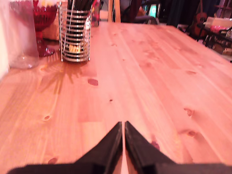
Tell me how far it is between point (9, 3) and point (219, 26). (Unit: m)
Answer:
about 2.72 m
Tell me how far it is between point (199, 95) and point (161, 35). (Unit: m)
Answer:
about 0.55 m
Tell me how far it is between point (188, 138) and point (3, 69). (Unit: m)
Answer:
about 0.45 m
